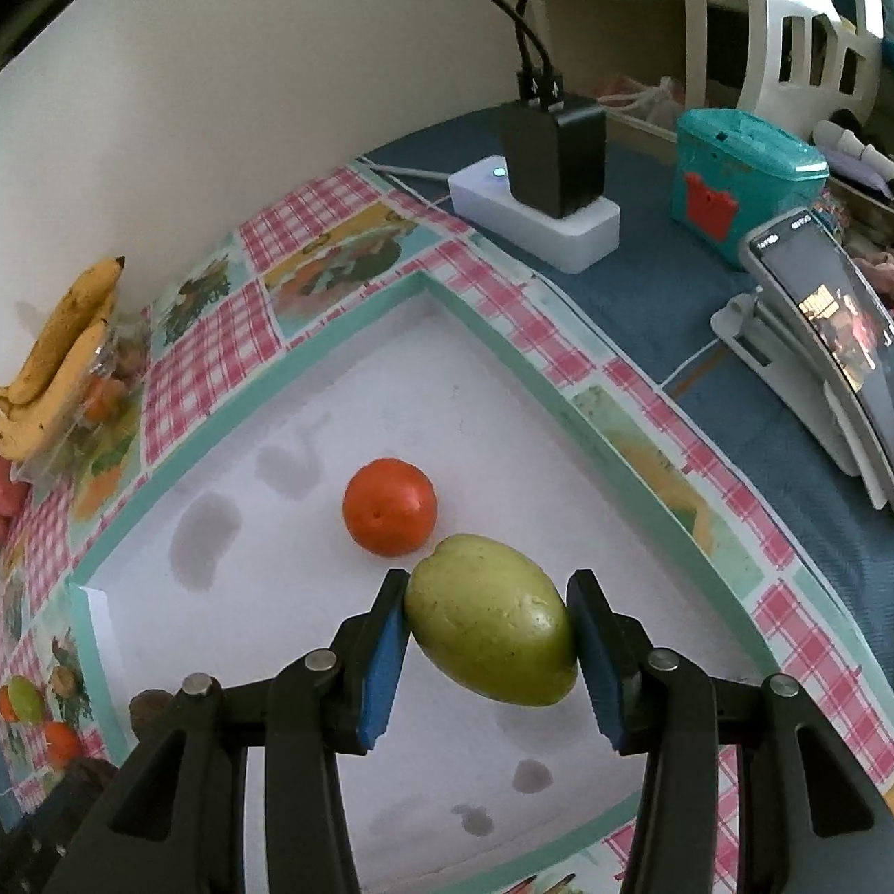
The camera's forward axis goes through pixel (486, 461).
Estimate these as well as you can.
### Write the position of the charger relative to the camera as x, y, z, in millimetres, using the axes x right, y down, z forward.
[30, -149, 188]

